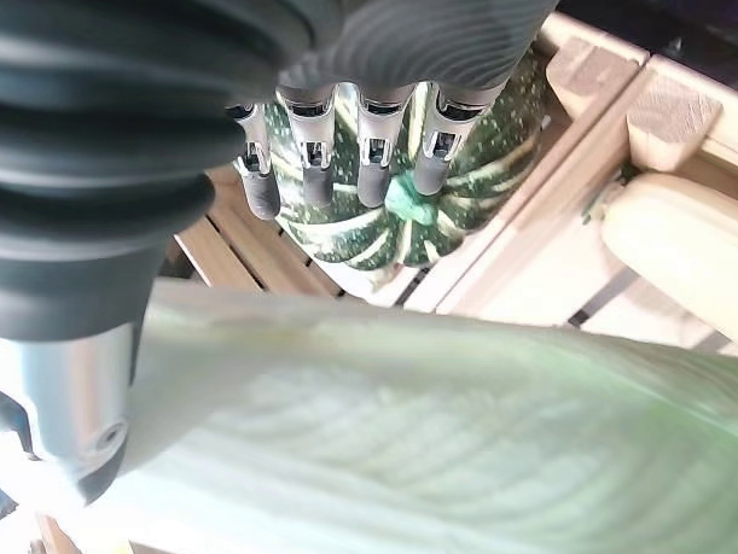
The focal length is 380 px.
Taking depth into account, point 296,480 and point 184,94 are 0.086 m apart.
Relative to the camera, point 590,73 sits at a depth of 0.281 m.
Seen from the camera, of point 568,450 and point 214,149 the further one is point 568,450.
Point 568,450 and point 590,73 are 0.275 m apart.
